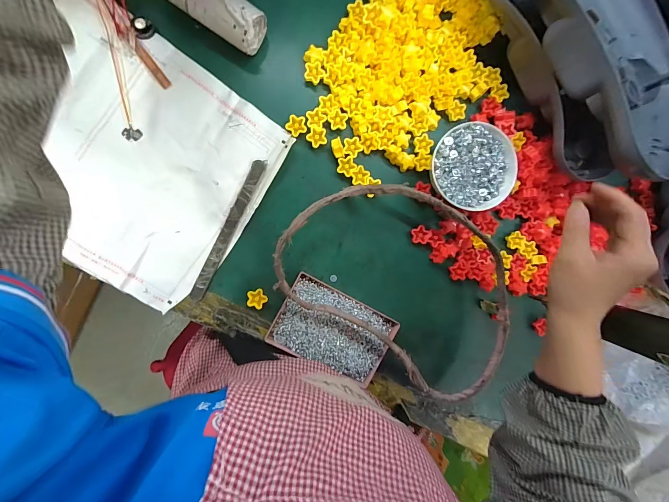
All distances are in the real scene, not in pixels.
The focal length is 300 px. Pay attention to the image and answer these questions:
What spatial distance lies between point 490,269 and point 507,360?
0.16 meters

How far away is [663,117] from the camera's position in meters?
0.40

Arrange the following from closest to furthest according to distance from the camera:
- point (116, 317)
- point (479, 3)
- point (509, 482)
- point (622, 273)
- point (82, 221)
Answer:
point (622, 273) → point (509, 482) → point (82, 221) → point (479, 3) → point (116, 317)

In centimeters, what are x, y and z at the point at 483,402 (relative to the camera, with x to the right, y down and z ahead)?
(23.5, 23.9, 48.0)

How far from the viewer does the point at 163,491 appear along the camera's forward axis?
163mm

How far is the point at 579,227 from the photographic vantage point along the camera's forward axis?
10.87 inches

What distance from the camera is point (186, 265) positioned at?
15.87 inches

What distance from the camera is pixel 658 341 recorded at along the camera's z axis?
0.897ft

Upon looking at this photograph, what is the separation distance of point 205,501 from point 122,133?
15.95 inches

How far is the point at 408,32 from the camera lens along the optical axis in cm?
39.5

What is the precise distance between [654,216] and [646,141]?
0.14 m

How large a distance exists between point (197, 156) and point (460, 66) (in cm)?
37.0

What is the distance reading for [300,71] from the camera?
0.41m

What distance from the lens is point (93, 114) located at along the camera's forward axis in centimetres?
37.4

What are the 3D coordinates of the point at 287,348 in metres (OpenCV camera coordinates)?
(-0.064, 0.133, 0.417)

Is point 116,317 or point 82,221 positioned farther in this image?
point 116,317

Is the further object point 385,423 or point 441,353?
point 441,353

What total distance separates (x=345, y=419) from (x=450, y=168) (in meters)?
0.31

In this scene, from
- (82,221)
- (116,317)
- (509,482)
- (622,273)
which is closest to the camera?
(622,273)

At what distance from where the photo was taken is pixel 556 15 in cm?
34.0

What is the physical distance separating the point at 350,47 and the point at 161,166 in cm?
28.7

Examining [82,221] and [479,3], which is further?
[479,3]

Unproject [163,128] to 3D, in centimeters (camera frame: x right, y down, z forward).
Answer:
(-21.6, -15.6, 38.6)
